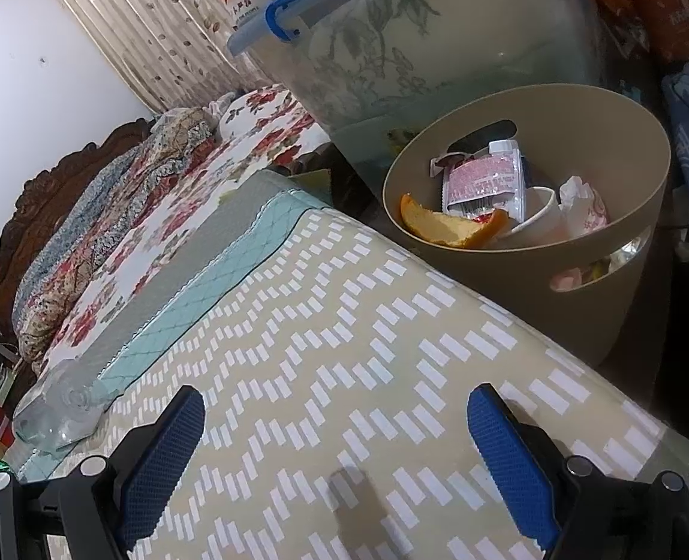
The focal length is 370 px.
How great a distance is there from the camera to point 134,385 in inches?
10.68

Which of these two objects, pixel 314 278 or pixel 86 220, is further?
pixel 86 220

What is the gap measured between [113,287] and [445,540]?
104.8cm

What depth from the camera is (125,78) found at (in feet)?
6.05

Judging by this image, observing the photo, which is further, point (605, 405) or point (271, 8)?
point (271, 8)

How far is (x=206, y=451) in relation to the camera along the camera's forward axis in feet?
0.57

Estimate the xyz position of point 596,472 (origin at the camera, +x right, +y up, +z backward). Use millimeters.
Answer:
(59, -43, -62)

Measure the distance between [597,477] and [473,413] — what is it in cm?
4.8

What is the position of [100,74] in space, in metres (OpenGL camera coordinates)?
(-1.604, 1.401, -1.777)

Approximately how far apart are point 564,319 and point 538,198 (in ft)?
0.30

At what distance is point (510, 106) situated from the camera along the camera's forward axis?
0.29 metres

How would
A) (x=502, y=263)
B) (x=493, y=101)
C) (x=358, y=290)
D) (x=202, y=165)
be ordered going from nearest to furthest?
(x=502, y=263), (x=358, y=290), (x=493, y=101), (x=202, y=165)

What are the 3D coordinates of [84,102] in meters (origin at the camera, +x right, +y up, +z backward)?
(-1.680, 1.190, -1.760)

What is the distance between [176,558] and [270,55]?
1.792ft

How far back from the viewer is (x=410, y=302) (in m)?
0.17

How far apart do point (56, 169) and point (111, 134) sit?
43.6 cm

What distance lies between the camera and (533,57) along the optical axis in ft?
0.88

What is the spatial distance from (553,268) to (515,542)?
136 mm

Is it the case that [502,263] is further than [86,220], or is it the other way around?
[86,220]

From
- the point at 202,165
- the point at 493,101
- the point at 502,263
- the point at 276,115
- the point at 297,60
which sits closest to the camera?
the point at 502,263

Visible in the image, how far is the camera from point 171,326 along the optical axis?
0.31 meters

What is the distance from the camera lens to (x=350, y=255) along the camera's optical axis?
0.22 m

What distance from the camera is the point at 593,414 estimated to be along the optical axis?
90 mm
